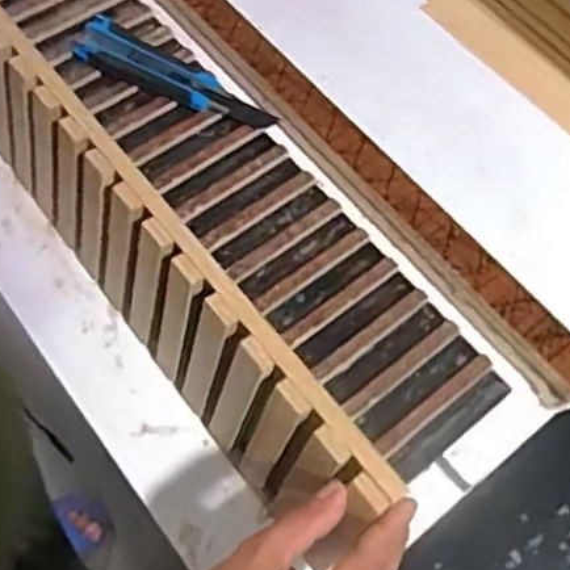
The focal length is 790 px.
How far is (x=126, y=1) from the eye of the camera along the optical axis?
65.1cm

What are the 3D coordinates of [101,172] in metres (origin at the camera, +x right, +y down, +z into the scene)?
(-0.111, -0.068, 0.476)

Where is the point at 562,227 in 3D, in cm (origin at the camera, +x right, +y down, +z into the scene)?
(21.1, -4.4, 59.8)

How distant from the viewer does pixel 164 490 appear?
1.654 feet

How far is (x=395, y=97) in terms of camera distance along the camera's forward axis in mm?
648

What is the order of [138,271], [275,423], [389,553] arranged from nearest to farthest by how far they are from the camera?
[389,553]
[275,423]
[138,271]

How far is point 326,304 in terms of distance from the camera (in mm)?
546

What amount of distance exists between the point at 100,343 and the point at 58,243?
0.280 feet

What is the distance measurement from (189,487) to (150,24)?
1.250 feet

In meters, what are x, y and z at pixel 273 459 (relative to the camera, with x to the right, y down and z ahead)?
(-0.006, 0.098, 0.457)

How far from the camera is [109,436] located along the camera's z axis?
515 millimetres

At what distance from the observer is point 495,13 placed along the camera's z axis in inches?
28.70

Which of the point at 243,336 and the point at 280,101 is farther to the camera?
the point at 280,101

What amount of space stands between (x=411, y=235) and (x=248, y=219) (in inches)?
4.66

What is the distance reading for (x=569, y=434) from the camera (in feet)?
1.882

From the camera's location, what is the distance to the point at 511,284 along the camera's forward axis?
1.764 feet

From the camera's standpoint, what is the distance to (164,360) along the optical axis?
535mm

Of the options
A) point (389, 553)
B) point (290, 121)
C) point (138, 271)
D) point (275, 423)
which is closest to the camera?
point (389, 553)

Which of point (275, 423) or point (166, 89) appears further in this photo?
point (166, 89)

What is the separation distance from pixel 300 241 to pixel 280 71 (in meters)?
0.146

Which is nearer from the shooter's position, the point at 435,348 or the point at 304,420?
the point at 304,420

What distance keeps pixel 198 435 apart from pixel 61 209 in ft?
0.610

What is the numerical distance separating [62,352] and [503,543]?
1.033 ft
